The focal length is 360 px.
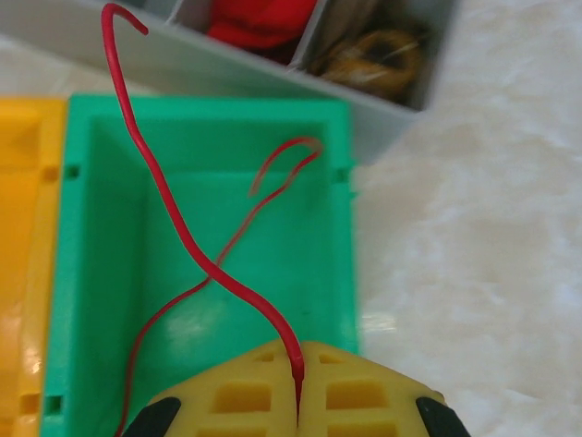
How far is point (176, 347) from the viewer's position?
211 mm

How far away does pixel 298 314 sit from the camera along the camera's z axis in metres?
0.220

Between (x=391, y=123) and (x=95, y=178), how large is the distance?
0.450 ft

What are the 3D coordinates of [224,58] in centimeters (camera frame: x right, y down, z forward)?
(-3.0, -7.2, 16.5)

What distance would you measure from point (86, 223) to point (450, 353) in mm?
215

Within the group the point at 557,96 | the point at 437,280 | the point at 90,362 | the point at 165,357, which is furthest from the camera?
the point at 557,96

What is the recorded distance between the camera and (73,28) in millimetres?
189

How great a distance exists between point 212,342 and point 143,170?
11.1cm

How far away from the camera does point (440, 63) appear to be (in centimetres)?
16.9

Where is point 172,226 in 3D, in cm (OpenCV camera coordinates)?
(-7.3, 0.5, 22.3)

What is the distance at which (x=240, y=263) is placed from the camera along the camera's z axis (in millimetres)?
222

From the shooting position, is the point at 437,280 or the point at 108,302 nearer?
the point at 108,302

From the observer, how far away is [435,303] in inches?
9.01

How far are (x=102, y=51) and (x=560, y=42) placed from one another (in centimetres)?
31.5

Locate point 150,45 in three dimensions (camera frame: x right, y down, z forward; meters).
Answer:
(-0.069, -0.085, 0.178)

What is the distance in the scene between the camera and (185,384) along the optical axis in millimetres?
68

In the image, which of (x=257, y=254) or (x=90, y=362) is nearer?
(x=90, y=362)

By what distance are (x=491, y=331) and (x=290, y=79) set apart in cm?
19.6

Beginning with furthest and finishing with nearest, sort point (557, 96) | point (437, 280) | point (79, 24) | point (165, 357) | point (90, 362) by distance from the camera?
point (557, 96) → point (437, 280) → point (165, 357) → point (79, 24) → point (90, 362)

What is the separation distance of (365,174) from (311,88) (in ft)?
0.295

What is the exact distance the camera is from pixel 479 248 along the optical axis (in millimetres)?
237

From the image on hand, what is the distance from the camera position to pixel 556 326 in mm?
232

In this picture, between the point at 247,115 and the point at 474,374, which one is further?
the point at 474,374
